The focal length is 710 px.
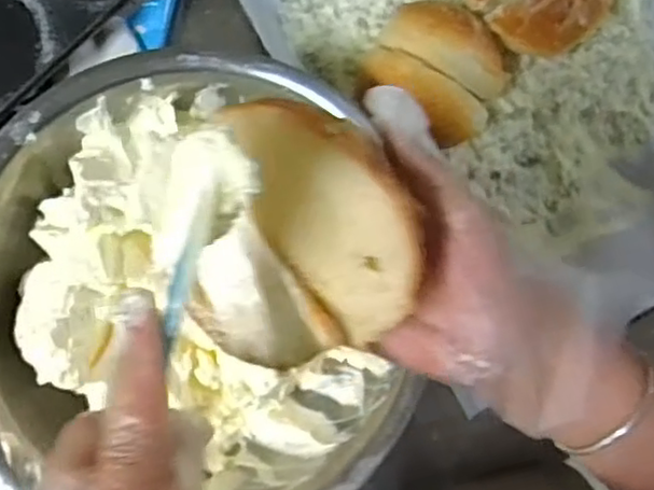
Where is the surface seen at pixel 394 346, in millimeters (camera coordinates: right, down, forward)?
(33, 49, 346)

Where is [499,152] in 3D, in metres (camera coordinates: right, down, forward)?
(0.158, -0.085, 0.643)

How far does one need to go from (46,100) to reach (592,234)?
473 millimetres

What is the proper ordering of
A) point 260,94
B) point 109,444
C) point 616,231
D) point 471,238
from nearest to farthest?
point 109,444 < point 471,238 < point 260,94 < point 616,231

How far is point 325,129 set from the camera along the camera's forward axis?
286 millimetres

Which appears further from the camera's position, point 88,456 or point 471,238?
point 471,238

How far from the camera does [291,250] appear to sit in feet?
1.04

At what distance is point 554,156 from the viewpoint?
2.114 feet

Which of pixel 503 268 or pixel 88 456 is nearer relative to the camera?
pixel 88 456

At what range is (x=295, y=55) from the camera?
666mm

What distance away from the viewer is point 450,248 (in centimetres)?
32.2

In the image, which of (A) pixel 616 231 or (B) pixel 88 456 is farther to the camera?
(A) pixel 616 231

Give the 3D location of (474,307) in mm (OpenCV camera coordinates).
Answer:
(67, 28, 324)

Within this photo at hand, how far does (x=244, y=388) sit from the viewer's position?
1.912 ft

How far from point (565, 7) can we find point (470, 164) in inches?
6.14

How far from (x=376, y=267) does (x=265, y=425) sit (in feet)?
1.15

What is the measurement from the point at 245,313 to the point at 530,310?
13.1 centimetres

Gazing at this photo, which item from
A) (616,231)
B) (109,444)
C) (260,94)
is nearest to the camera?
(109,444)

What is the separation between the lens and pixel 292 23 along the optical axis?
669mm

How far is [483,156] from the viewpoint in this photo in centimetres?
64.5

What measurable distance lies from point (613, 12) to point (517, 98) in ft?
0.38

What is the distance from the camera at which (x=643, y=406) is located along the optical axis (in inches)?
13.66

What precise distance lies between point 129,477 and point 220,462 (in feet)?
1.24
